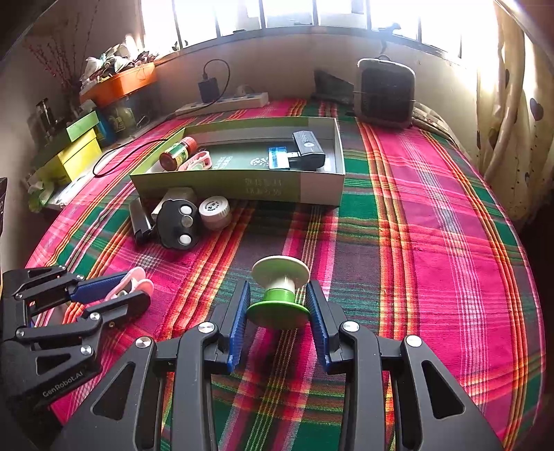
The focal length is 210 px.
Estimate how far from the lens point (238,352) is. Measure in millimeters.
~77 mm
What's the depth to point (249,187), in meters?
~0.195 m
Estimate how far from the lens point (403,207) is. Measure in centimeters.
~18.3 cm
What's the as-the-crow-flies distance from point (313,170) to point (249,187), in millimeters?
~81 mm
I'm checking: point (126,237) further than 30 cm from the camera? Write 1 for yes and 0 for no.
0
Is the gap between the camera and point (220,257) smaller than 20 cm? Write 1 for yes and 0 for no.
1
